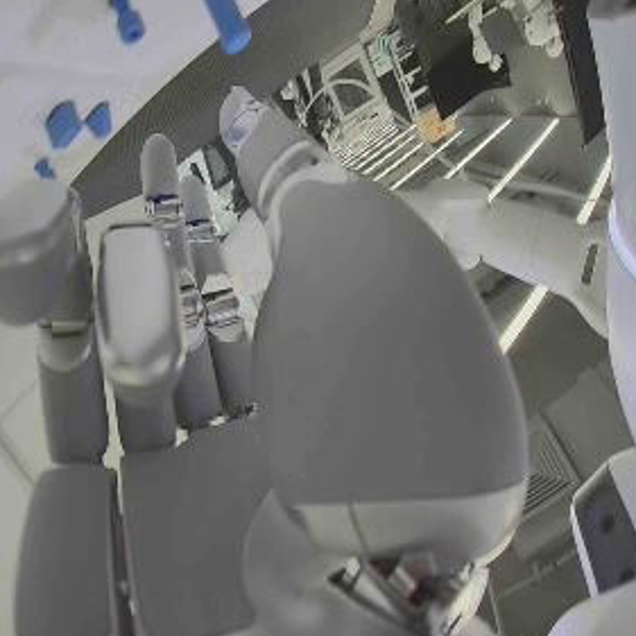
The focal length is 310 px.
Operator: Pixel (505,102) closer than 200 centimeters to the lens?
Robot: No
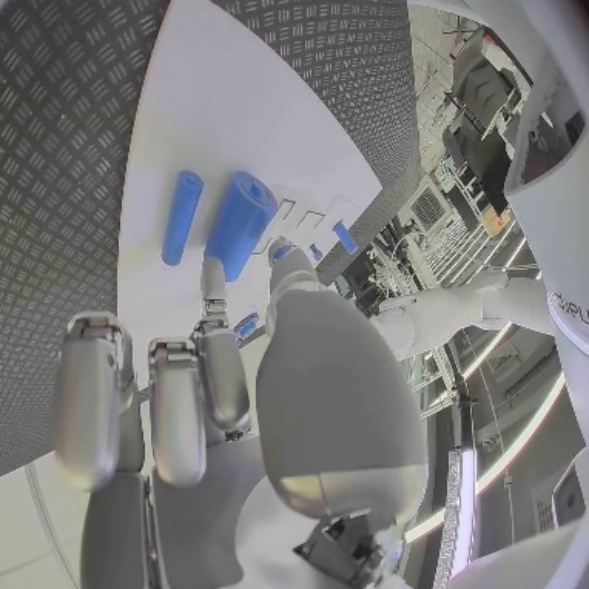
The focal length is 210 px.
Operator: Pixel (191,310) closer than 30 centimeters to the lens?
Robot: Yes
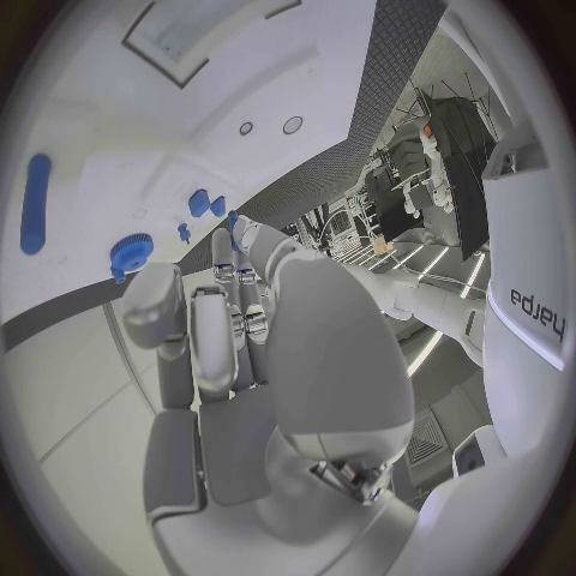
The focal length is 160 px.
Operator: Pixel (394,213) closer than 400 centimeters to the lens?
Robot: Yes
